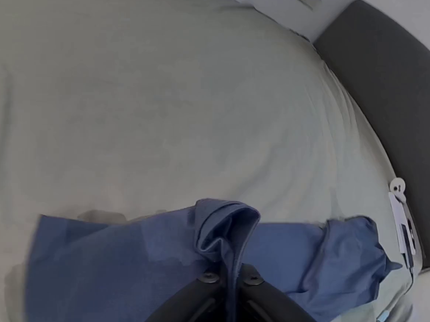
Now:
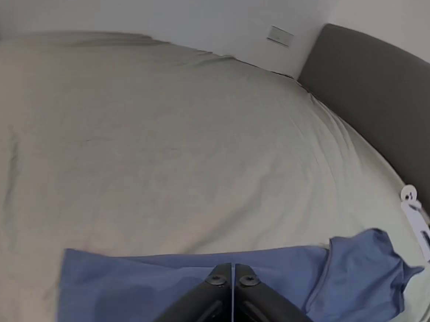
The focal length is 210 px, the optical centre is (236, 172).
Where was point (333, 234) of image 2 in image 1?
[330, 215]
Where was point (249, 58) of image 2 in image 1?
[269, 11]
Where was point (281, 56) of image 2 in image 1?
[302, 16]
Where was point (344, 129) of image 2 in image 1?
[351, 107]
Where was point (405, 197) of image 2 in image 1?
[393, 188]
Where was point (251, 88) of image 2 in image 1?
[268, 44]
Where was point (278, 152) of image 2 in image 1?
[289, 120]
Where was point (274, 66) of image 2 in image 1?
[293, 25]
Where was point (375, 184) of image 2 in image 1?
[371, 170]
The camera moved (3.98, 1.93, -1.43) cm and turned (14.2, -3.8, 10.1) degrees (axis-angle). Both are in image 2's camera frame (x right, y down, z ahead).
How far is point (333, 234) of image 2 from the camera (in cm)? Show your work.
In image 1: (330, 215)
Lens distortion: too large to triangulate
Depth by eye ~ 33.5 cm
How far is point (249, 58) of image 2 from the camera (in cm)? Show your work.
In image 1: (269, 11)
Lens distortion: too large to triangulate
Depth by eye ~ 126.5 cm
